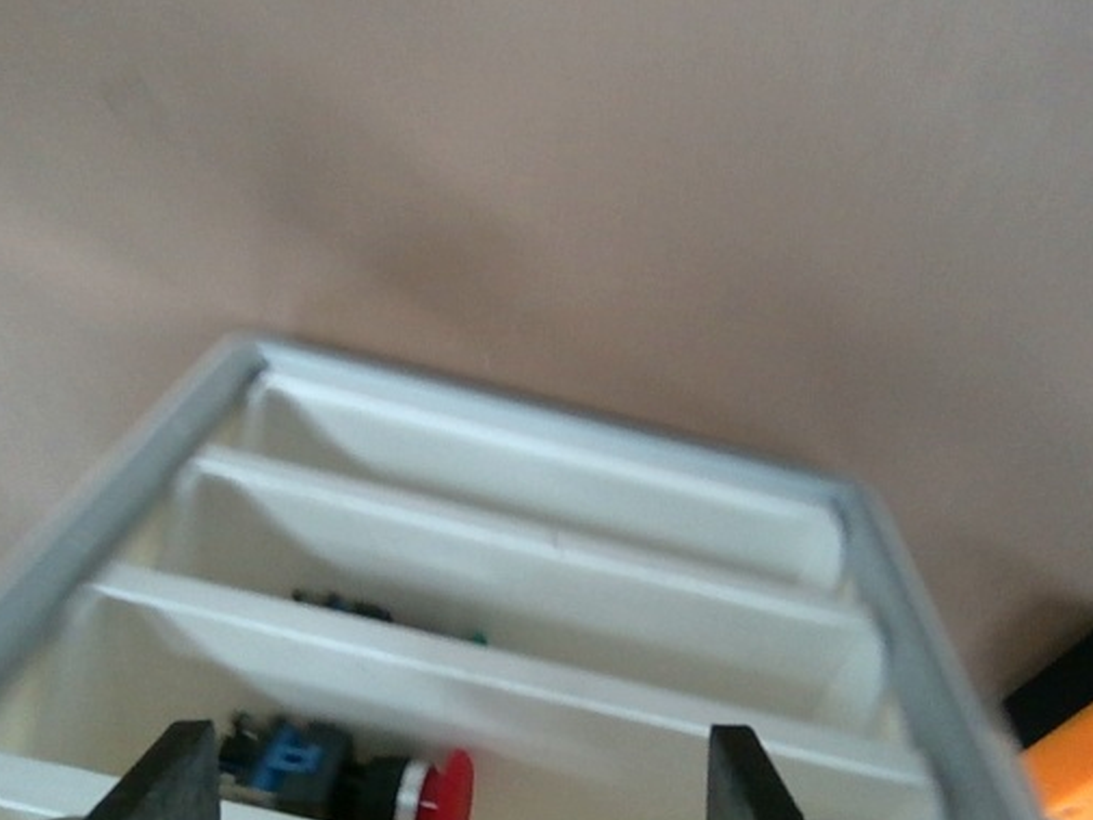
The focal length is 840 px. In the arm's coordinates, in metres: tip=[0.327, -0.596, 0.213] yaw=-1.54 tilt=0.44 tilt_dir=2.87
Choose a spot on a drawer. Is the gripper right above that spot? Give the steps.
Drawer: pixel (531, 414)
Going straight down, the gripper lands at: (560, 348)
Error right in the picture ≈ -0.012 m
Error up in the picture ≈ -0.025 m
Picture right, in the arm's axes = (cos(yaw), sin(yaw)) = (cos(-1.54), sin(-1.54)) = (0.031, -1.000)
Picture up, in the arm's axes = (-sin(yaw), cos(yaw)) = (1.000, 0.031)
Move = error right · picture right + error up · picture up = -0.012 · (0.031, -1.000) + (-0.025) · (1.000, 0.031) = (-0.025, 0.011) m
Goal = tip + move = (0.327, -0.596) + (-0.025, 0.011) = (0.302, -0.585) m
Length of the move = √((-0.025)² + 0.011²) = 0.027 m
Lined up (within 0.02 m)? 0.027 ≥ 0.02, so no
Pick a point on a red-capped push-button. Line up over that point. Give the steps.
Red-capped push-button: pixel (384, 786)
Going straight down, the gripper lands at: (560, 348)
Error right in the picture ≈ -0.037 m
Error up in the picture ≈ -0.072 m
Picture right, in the arm's axes = (cos(yaw), sin(yaw)) = (cos(-1.54), sin(-1.54)) = (0.031, -1.000)
Picture up, in the arm's axes = (-sin(yaw), cos(yaw)) = (1.000, 0.031)
Move = error right · picture right + error up · picture up = -0.037 · (0.031, -1.000) + (-0.072) · (1.000, 0.031) = (-0.073, 0.035) m
Goal = tip + move = (0.327, -0.596) + (-0.073, 0.035) = (0.254, -0.561) m
Length of the move = √((-0.073)² + 0.035²) = 0.081 m
Lined up to begin with (within 0.02 m)? 0.081 ≥ 0.02, so no
